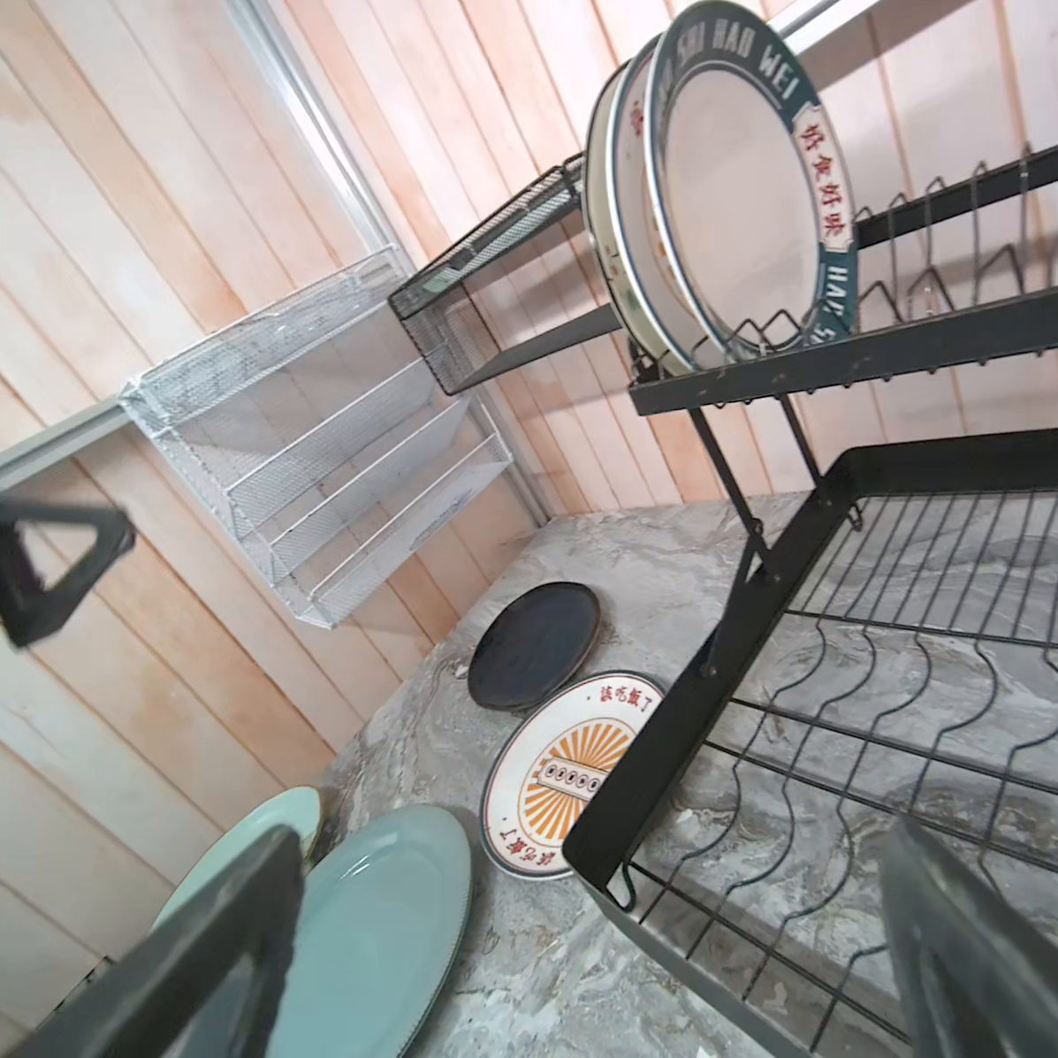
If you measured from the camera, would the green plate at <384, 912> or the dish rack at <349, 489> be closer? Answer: Between the green plate at <384, 912> and the dish rack at <349, 489>, the lens is nearest to the green plate.
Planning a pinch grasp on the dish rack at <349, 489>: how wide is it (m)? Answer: For the dish rack at <349, 489>, the width is 0.287 m.
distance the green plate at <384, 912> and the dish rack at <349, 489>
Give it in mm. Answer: The green plate at <384, 912> and the dish rack at <349, 489> are 417 mm apart.
